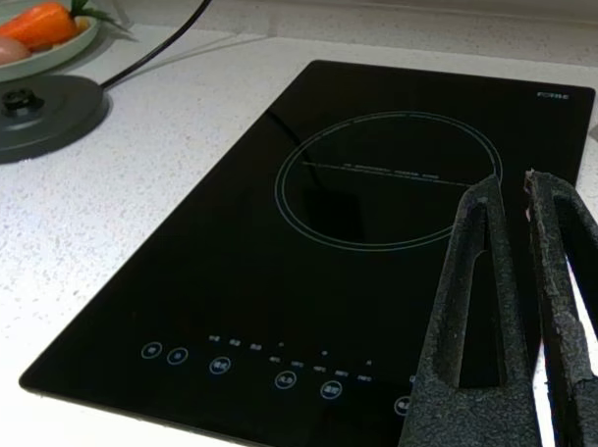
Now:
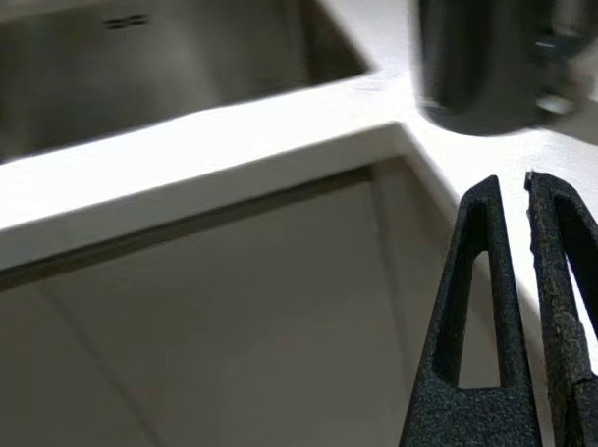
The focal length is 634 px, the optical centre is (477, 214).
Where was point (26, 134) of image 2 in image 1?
out of view
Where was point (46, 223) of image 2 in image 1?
out of view
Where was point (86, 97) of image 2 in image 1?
out of view
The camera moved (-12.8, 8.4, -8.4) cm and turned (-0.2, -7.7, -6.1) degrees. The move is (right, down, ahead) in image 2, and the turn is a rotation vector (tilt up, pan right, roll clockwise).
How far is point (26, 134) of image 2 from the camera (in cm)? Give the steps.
In image 1: out of view, so can't triangulate
Depth ≈ 92.0 cm
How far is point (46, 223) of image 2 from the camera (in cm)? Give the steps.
In image 1: out of view, so can't triangulate
Depth ≈ 51.7 cm
